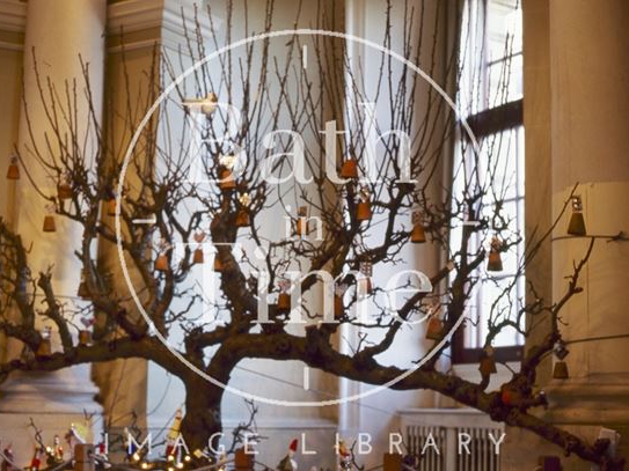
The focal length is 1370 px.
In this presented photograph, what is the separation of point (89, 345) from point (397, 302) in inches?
108

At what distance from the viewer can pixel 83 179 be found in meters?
10.4

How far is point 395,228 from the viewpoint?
12.1 metres

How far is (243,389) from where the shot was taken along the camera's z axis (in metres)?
12.0

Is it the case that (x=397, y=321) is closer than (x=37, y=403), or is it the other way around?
(x=397, y=321)

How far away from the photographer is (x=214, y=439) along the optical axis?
32.2ft

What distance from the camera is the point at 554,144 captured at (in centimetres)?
854

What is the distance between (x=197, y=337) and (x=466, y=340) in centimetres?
299

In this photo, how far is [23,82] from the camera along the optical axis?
11.6m

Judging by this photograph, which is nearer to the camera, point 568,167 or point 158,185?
point 568,167

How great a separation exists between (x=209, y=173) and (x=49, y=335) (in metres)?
1.93

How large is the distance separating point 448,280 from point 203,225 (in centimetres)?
219

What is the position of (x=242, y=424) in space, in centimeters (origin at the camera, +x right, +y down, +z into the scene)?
(-59, 156, 1132)

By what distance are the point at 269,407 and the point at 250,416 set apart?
10.0 inches

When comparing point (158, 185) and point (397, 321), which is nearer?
point (397, 321)

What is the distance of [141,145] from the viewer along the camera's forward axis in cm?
1150

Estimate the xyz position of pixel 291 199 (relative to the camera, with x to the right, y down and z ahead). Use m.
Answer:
(-0.21, -0.32, 12.22)

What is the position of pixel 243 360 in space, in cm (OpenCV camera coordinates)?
(-62, 110, 1210)

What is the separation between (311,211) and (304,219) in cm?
257

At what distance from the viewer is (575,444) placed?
767cm

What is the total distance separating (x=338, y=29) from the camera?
1231cm
